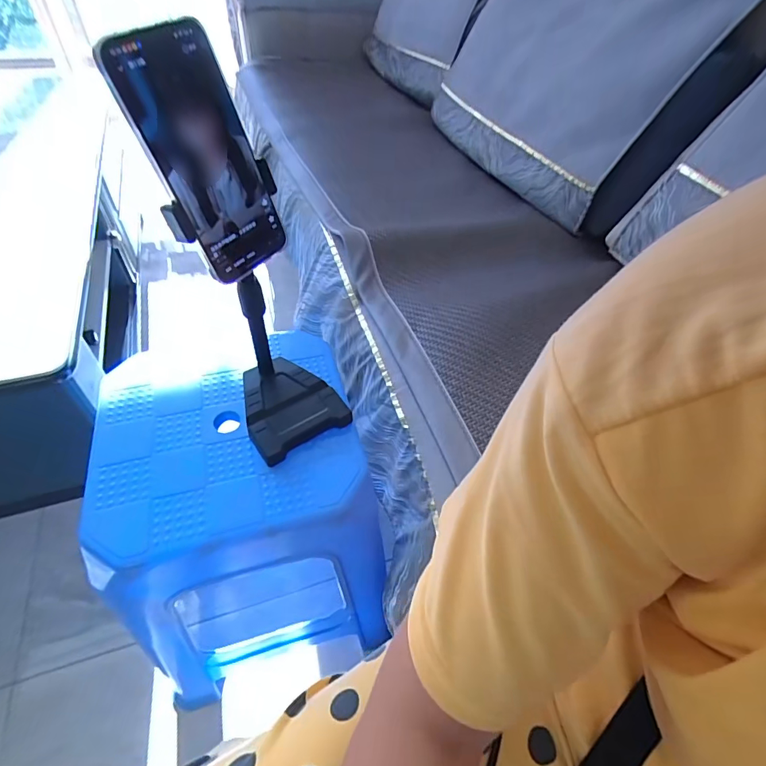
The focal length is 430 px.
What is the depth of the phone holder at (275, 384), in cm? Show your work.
Opposite edges: (171, 200), (313, 439)
True span across the view ≈ 25.8 cm
Apparent span = √((313 - 171)² + (439 - 200)²) = 278 px
Distance = focal length · true span / apparent span = 430 · 25.8 / 278 = 39.9 cm
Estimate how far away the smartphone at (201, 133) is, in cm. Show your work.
Opposite edges: (135, 28), (248, 274)
True span across the view ≈ 18.9 cm
Apparent span = √((248 - 135)² + (274 - 28)²) = 271 px
Distance = focal length · true span / apparent span = 430 · 18.9 / 271 = 30.0 cm
